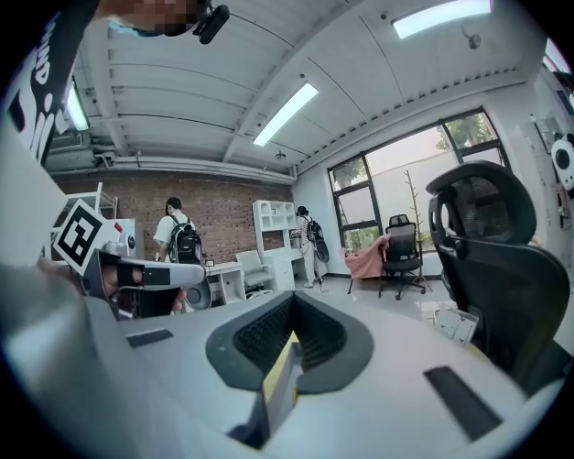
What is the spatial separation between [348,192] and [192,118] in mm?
3293

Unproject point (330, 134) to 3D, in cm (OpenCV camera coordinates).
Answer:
(87.9, -192.6, 239.0)

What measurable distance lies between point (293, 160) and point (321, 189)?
3.447 ft

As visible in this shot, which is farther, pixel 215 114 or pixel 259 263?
pixel 259 263

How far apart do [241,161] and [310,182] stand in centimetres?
182.8

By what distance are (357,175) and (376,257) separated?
187.8 cm

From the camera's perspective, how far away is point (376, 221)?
247.0 cm

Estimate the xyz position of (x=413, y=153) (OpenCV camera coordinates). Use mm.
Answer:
(2283, -1370, 1765)

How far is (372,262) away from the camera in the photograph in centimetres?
180.2

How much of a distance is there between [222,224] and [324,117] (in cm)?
278.5

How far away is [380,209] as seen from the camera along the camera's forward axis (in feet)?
7.88

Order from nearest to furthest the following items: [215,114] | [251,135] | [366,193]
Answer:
[215,114] < [251,135] < [366,193]

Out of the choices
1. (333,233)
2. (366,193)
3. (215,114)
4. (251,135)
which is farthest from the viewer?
(333,233)

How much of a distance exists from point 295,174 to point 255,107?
2.28 metres

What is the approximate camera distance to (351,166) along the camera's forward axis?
279.9cm

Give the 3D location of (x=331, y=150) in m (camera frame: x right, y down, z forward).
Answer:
(0.986, -1.744, 2.729)

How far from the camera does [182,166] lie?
2.07 metres

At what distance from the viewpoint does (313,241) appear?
2.84 metres

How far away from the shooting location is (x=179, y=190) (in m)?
2.28

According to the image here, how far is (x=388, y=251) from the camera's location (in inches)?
77.98

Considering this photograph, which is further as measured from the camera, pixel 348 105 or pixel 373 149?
pixel 373 149

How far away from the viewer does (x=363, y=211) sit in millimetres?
2702

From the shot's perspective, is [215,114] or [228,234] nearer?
[215,114]
